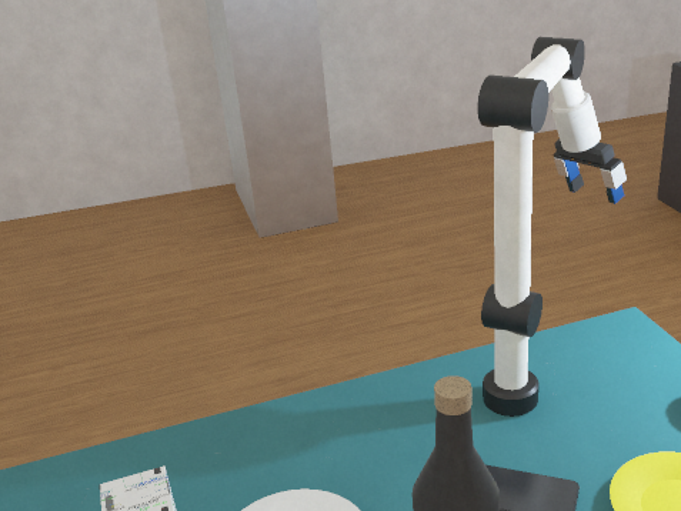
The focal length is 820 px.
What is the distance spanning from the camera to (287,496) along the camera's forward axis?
96.1cm

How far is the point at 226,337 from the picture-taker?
99.46 inches

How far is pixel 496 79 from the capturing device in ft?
2.914

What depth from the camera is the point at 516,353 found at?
1.035 metres

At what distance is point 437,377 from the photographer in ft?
3.803

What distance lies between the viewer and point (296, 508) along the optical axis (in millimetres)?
947

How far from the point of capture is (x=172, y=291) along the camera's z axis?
9.221 feet

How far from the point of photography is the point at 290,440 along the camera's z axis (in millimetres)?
1070
